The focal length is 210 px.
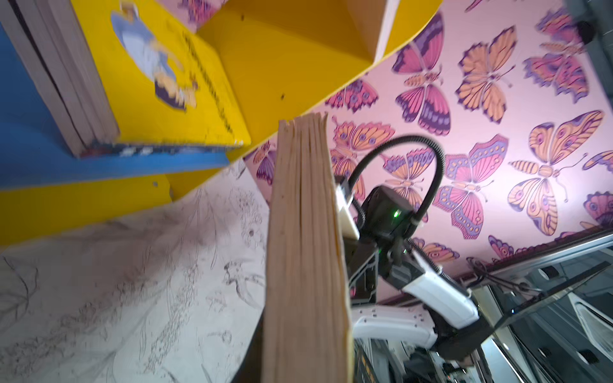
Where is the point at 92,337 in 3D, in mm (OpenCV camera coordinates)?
(-219, 154, 233)

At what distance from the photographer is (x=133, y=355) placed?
0.26 meters

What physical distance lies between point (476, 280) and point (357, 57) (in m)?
0.75

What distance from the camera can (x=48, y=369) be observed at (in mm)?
199

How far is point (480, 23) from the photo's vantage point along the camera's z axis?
578mm

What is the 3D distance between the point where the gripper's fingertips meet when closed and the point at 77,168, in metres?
0.19

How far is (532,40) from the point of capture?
561 mm

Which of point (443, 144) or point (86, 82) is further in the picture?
point (443, 144)

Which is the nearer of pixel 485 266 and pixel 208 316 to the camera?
pixel 208 316

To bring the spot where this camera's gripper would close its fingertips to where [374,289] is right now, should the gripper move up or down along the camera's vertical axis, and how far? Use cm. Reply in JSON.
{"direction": "down", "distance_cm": 6.3}

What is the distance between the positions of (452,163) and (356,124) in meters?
0.31

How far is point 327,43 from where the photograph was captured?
0.981ft

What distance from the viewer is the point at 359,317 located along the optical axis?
459 millimetres

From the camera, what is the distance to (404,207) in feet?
1.04

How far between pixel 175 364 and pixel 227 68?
0.41m

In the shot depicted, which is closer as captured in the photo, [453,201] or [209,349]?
[209,349]

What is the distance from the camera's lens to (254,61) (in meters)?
0.33

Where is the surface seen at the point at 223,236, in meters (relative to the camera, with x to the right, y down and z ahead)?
(-0.157, 0.103, 0.479)

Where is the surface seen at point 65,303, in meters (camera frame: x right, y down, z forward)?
(-0.242, 0.116, 0.227)

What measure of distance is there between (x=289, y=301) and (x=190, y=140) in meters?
0.20

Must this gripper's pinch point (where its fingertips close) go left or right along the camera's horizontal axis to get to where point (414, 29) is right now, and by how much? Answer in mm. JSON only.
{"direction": "right", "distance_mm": 150}

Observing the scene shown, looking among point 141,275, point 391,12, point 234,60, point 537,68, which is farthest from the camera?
point 537,68

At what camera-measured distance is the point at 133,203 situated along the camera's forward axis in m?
0.33

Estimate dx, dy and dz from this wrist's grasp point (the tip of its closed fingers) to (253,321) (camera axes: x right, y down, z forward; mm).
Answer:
(-84, 209, 349)

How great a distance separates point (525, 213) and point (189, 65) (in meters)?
0.91

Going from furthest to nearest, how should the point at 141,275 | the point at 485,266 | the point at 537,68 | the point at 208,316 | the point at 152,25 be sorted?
the point at 485,266 > the point at 537,68 > the point at 208,316 > the point at 141,275 > the point at 152,25

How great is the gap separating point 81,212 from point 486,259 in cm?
97.9
